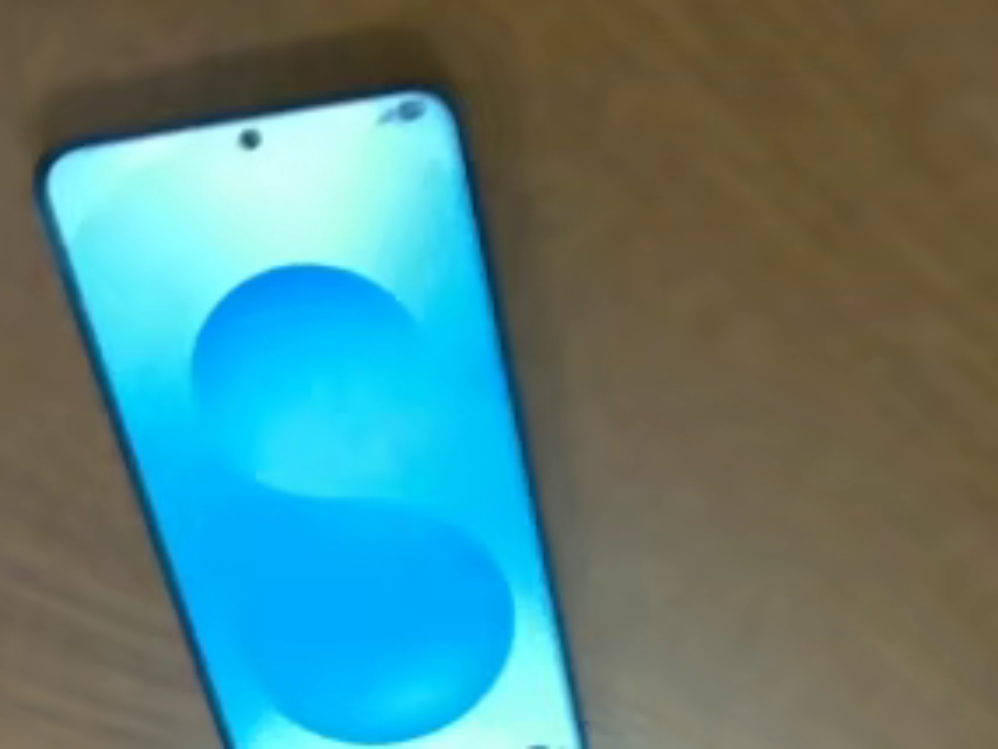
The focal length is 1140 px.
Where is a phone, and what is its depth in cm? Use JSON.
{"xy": [271, 246], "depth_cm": 21.0}
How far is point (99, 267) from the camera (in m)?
0.20
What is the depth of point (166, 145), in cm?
20.0
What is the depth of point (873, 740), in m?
0.29
